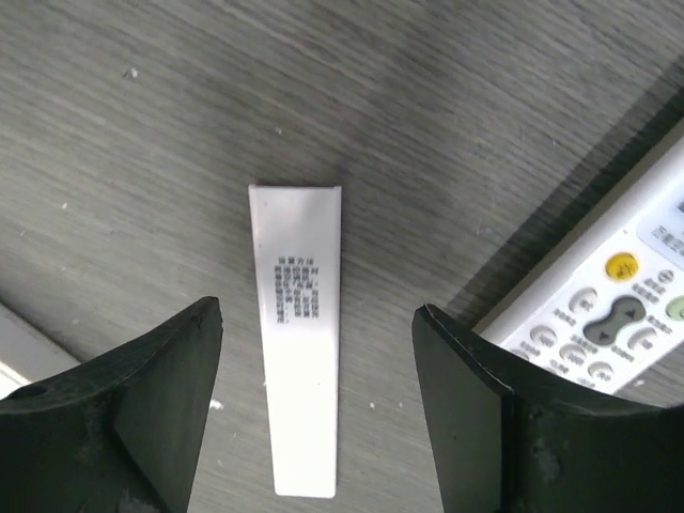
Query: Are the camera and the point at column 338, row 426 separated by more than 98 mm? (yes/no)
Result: yes
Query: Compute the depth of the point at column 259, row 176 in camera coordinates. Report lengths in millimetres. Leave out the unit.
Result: 145
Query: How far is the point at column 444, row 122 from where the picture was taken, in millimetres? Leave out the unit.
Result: 137
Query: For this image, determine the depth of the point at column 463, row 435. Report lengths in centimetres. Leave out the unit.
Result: 9.6
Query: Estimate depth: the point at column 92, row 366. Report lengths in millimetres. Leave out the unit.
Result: 88
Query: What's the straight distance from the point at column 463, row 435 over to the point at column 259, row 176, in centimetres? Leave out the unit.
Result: 9.5
